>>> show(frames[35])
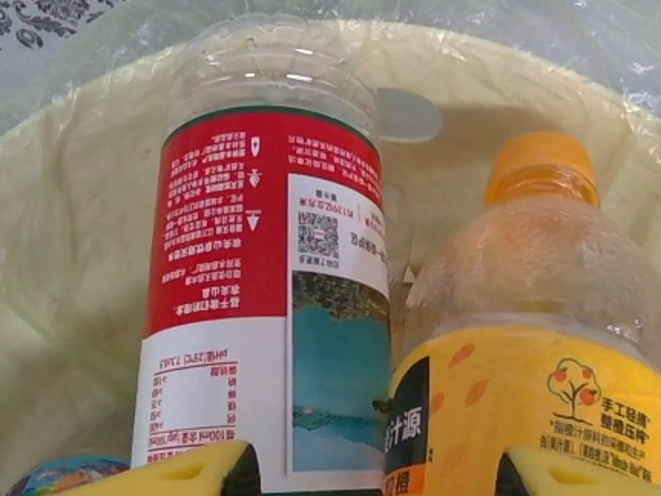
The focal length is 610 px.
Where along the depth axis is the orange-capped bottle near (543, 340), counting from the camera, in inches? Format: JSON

{"answer_in": 4.3}

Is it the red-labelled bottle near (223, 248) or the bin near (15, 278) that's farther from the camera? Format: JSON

{"answer": "bin"}

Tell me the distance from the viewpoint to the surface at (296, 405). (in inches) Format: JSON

{"answer_in": 4.8}

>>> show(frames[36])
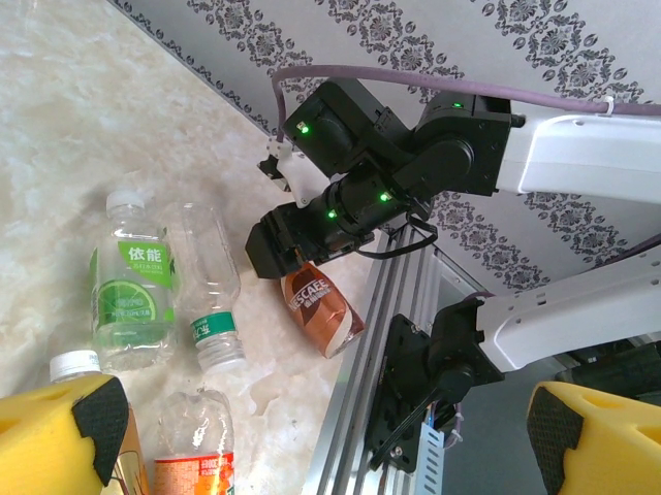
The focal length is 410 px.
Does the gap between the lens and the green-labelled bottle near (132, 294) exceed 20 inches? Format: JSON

{"answer": false}

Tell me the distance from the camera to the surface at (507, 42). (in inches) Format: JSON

{"answer_in": 20.6}

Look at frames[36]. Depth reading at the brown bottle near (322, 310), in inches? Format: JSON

{"answer_in": 17.2}

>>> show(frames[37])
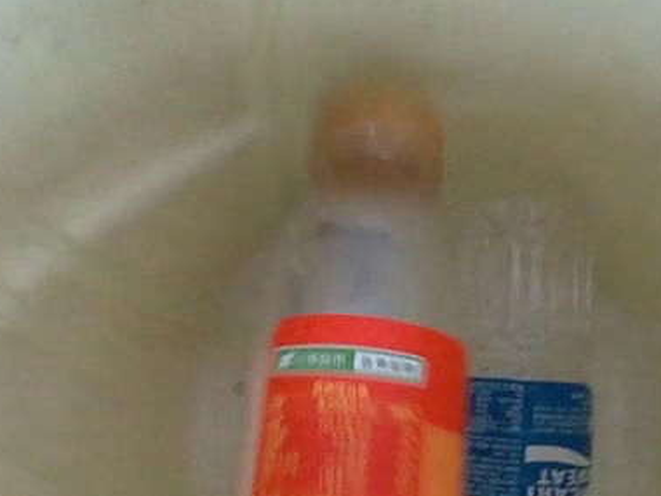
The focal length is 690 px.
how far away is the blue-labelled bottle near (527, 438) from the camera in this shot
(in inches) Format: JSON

{"answer_in": 9.5}

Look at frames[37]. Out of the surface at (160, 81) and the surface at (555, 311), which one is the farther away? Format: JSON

{"answer": "surface at (555, 311)"}

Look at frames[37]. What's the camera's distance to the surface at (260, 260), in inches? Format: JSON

{"answer_in": 12.5}

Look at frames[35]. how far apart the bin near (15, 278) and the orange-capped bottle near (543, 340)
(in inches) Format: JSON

{"answer_in": 6.5}

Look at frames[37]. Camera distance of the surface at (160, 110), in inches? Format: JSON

{"answer_in": 7.4}

